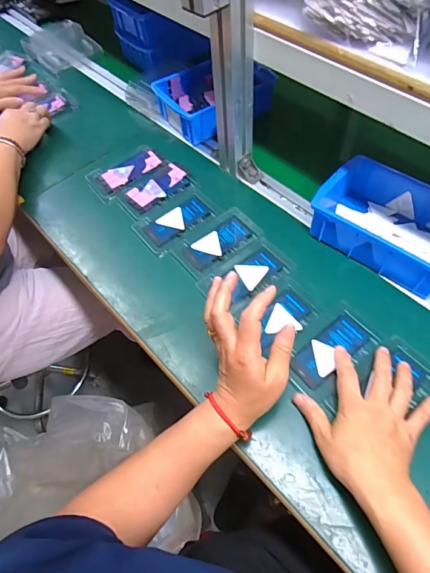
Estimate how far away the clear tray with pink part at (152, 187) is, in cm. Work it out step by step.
Opposite edges: (125, 209), (183, 169)
Real span ≈ 11.8 cm
Apparent span = √((183 − 125)² + (209 − 169)²) = 70 px
Focal length ≈ 380 px
Distance from the camera = focal length × real span ÷ apparent span = 380 × 11.8 ÷ 70 = 64.1 cm
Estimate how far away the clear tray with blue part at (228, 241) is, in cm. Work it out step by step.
Opposite edges: (182, 266), (247, 216)
Real span ≈ 12.1 cm
Apparent span = √((247 − 182)² + (266 − 216)²) = 82 px
Distance from the camera = focal length × real span ÷ apparent span = 380 × 12.1 ÷ 82 = 56.1 cm
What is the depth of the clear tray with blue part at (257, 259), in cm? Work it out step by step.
Opposite edges: (231, 306), (292, 265)
Real span ≈ 10.3 cm
Apparent span = √((292 − 231)² + (306 − 265)²) = 73 px
Distance from the camera = focal length × real span ÷ apparent span = 380 × 10.3 ÷ 73 = 53.6 cm
